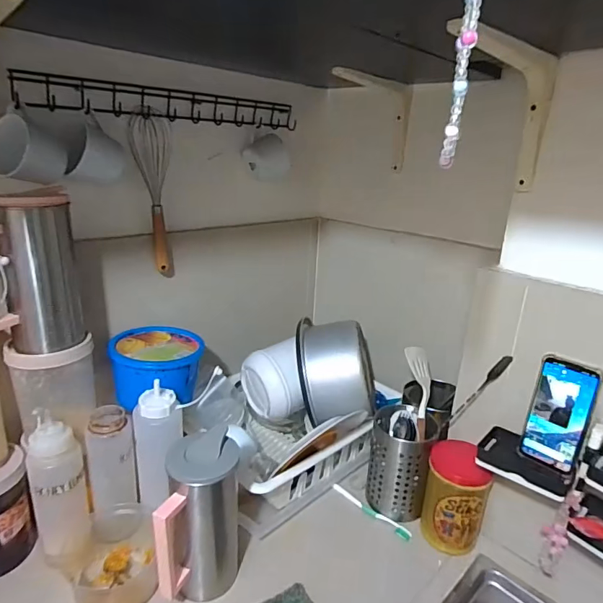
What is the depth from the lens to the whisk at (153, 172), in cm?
79.9
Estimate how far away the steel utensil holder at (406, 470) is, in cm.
83.1
